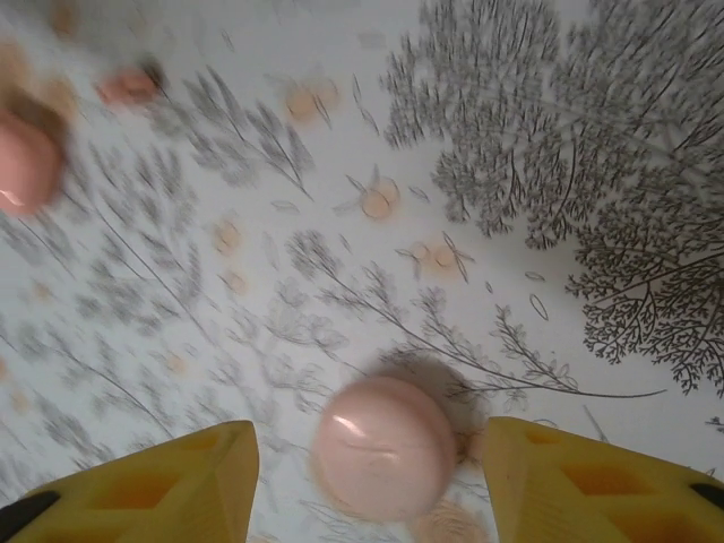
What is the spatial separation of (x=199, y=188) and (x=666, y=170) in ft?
0.545

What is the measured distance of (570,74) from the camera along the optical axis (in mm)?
127

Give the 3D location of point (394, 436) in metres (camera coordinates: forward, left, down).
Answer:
(0.143, -0.009, 0.053)

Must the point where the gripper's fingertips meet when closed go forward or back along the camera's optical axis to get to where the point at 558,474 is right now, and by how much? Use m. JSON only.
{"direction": "back", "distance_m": 0.027}

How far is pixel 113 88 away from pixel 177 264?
75mm

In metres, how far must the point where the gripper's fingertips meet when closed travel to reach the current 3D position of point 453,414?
0.069

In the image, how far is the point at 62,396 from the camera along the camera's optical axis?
9.47 inches

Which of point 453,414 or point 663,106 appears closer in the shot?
point 663,106

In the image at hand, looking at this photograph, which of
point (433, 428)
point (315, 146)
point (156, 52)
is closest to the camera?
point (433, 428)

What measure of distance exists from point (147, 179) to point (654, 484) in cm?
20.6

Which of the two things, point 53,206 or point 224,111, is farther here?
point 53,206

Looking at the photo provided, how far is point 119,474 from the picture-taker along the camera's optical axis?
0.229 feet

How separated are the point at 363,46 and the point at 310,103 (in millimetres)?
27

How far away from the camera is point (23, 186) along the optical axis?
20.4 cm

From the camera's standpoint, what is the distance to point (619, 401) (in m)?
0.133

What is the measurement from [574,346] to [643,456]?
68 millimetres

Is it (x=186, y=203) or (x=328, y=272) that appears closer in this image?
(x=328, y=272)

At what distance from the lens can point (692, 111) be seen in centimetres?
11.7

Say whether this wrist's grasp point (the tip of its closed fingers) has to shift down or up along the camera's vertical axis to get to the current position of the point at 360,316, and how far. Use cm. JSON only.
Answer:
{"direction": "up", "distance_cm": 1.9}

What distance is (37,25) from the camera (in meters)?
0.212

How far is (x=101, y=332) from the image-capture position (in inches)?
8.70

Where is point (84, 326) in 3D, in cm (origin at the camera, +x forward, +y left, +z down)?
(22.6, 14.5, 2.9)

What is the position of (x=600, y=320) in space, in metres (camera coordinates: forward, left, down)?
(0.132, -0.071, 0.015)

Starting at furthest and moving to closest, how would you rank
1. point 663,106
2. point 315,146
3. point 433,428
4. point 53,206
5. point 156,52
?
point 53,206 → point 156,52 → point 315,146 → point 433,428 → point 663,106

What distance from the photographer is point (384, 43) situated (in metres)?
0.147

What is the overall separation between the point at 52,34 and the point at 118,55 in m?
0.046

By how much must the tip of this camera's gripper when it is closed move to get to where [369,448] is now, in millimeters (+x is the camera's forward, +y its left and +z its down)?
(53, 0, 23)
